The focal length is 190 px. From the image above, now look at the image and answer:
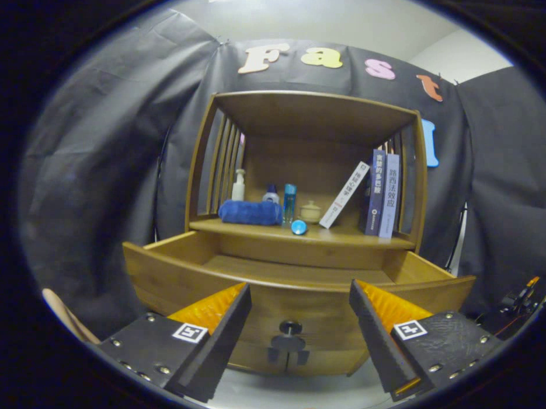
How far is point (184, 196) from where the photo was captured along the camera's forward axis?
75.3 centimetres

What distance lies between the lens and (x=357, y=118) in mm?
455

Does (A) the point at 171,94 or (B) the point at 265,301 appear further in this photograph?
(A) the point at 171,94

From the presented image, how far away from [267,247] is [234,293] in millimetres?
376

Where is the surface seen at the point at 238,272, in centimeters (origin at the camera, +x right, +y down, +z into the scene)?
(-8.6, 18.0, 41.9)

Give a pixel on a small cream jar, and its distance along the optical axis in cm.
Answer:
[309, 211], 58.9 cm

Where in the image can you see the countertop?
(356, 235)

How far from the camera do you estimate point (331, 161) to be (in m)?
0.686

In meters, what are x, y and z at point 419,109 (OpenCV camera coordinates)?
(0.758, -0.617, 0.682)

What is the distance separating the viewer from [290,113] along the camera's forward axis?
1.652 ft

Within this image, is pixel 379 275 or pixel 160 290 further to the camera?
pixel 379 275

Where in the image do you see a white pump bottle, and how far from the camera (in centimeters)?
(239, 185), 64.6 centimeters

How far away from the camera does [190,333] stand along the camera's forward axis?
6.6cm

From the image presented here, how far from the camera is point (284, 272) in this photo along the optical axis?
1.409ft

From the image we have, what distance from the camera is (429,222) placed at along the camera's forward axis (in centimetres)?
66.0

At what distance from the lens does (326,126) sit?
0.559 metres

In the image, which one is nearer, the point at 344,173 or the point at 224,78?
the point at 344,173

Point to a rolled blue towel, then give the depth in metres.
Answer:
(250,212), 0.488 metres

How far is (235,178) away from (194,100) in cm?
57.5

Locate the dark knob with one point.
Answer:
[290,328]

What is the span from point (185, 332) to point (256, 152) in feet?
2.417

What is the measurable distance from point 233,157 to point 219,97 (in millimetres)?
261

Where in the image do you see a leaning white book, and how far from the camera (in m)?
[344,195], 0.515 m
